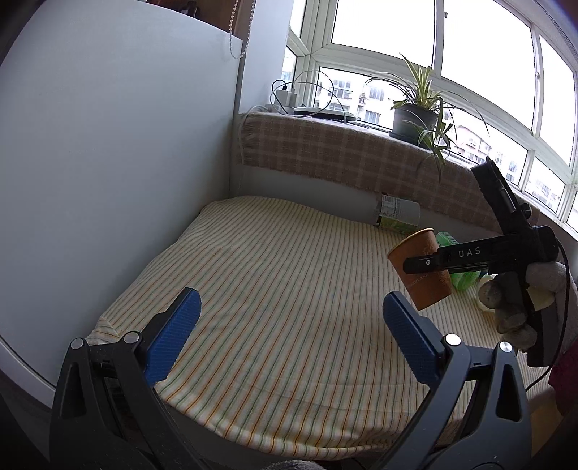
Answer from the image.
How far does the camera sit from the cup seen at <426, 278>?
21.4 cm.
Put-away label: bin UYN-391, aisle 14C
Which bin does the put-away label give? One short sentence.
The label gives bin UYN-391.
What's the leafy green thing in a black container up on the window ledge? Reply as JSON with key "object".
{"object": "potted plant"}
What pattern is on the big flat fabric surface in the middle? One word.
Striped
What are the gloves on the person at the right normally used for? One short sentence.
They protect the wearer's hands.
